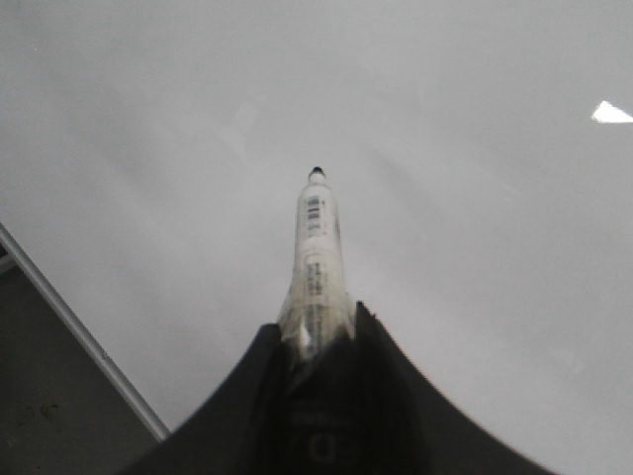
[request] I want to know how far the surface at (550, 20) is from the surface at (189, 311). Reply in plain English.
[reply] Somewhere around 0.298 meters.
[request] Estimate how far from the lens the surface at (483, 301) is. Reply in plain English.
[reply] Depth: 0.262 meters.
[request] What distance is the surface at (202, 450) from the camera at? Reply in plain English.
[reply] Somewhere near 0.067 meters.
[request] Give me the depth of the surface at (459, 288). Reply in plain English.
[reply] Somewhere near 0.267 meters.
[request] What depth does the camera see the surface at (550, 20) at? Reply in plain English.
[reply] That's 0.235 meters.
[request] Distance of the surface at (483, 301) relative to the surface at (202, 450)? Reply in plain English.
[reply] Around 0.222 meters, point to point.
[request] Out of the surface at (376, 273) and the surface at (189, 311), which is closer in? Reply in plain English.
[reply] The surface at (376, 273) is closest.
